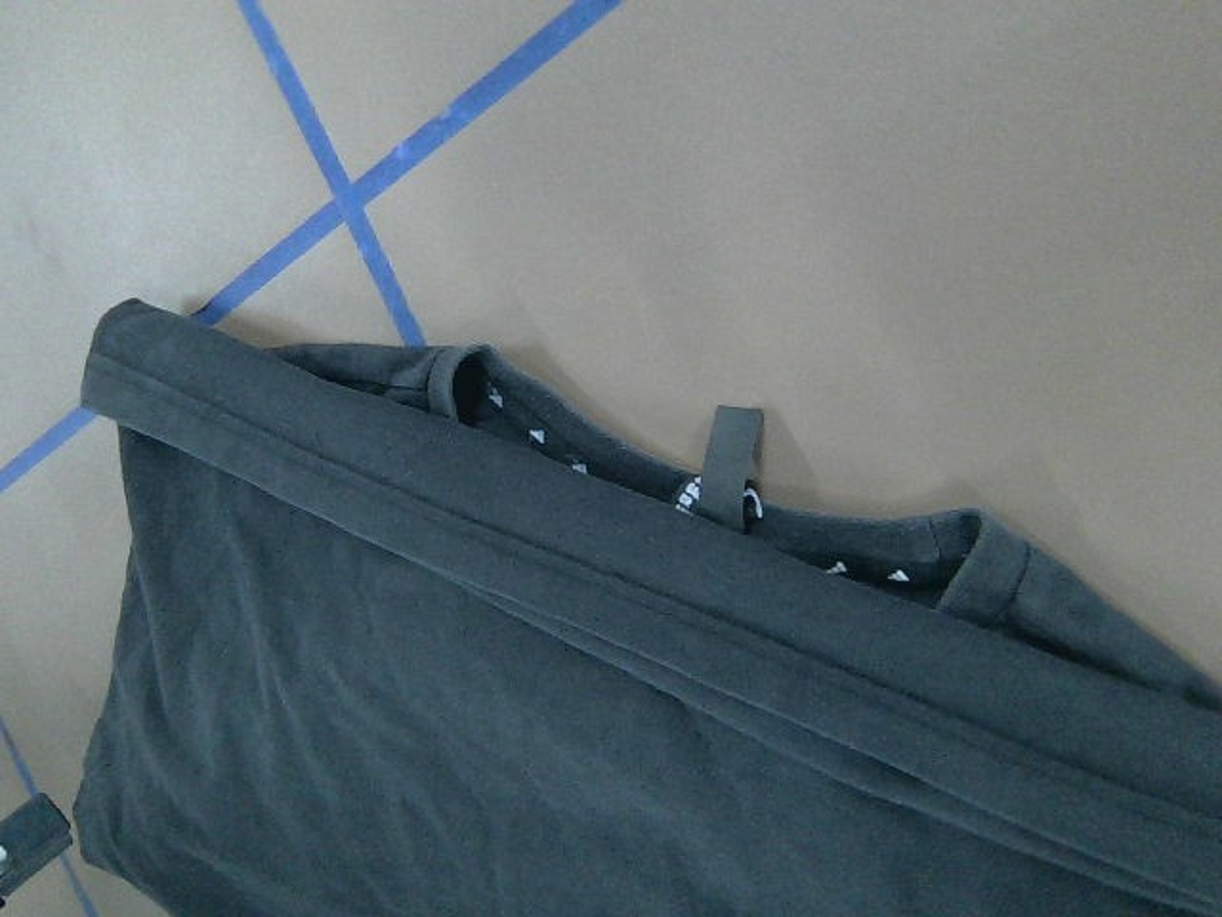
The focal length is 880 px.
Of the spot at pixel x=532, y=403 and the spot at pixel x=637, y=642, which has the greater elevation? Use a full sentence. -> Of the spot at pixel x=532, y=403 and the spot at pixel x=637, y=642, the spot at pixel x=637, y=642 is higher.
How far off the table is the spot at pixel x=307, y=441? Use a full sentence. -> The spot at pixel x=307, y=441 is 0.8 inches above the table.
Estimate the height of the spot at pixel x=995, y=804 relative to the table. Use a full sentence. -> The spot at pixel x=995, y=804 is 0.8 inches above the table.
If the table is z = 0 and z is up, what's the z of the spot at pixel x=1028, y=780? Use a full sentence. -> Relative to the table, the height of the spot at pixel x=1028, y=780 is 0.7 inches.
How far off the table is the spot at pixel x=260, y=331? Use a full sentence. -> Measured up from the table, the spot at pixel x=260, y=331 is at 0.0 inches.
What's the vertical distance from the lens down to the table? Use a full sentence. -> The camera is 10.9 inches above the table.
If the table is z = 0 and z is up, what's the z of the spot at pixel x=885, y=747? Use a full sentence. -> The spot at pixel x=885, y=747 is 0.8 inches above the table.
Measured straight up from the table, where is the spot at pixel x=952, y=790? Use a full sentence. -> Measured up from the table, the spot at pixel x=952, y=790 is at 0.8 inches.
